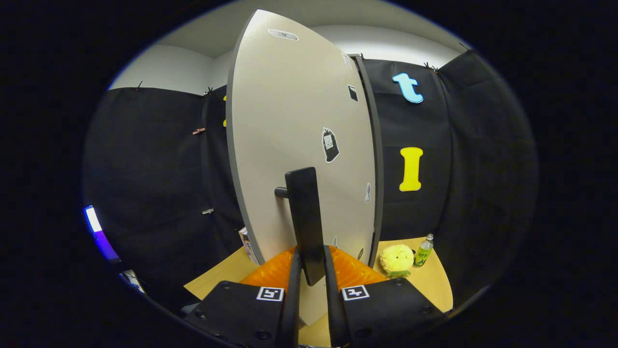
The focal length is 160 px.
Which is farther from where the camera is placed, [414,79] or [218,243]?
[218,243]

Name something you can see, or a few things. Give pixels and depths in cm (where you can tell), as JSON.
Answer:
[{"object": "open cabinet door", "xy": [299, 136]}, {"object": "small box", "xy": [247, 244], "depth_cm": 63.5}]

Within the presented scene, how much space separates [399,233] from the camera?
92.1 centimetres

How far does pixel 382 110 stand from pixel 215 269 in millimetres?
1368

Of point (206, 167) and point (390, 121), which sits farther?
point (206, 167)

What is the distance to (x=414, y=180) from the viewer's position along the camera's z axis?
83.3cm

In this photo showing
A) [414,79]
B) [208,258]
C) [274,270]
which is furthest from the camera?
[208,258]

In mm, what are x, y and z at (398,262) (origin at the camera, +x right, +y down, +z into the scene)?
(311, 344, 440)

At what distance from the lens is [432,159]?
773mm

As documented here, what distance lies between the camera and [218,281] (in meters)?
0.49

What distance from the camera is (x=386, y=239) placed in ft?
3.11

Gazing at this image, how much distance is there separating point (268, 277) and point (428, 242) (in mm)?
647

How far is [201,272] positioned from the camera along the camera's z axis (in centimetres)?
73.3

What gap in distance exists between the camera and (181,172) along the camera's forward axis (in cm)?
76.3

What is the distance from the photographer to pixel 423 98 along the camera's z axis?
687 millimetres

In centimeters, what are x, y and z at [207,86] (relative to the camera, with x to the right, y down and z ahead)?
(-90.3, -92.9, 88.5)

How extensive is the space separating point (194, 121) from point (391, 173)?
1.41m

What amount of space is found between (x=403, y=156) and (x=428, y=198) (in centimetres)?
36.9
